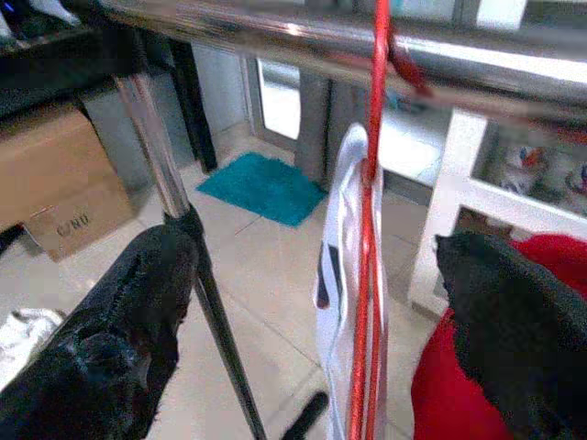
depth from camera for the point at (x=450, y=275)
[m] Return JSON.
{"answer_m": 0.094}
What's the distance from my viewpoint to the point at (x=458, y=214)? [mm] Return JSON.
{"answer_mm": 734}
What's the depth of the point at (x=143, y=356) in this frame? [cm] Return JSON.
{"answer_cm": 6.5}
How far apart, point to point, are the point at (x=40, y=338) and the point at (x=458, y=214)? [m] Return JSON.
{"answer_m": 0.984}
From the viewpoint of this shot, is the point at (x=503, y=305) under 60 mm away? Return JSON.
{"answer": false}
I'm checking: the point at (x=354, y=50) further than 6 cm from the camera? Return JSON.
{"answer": true}
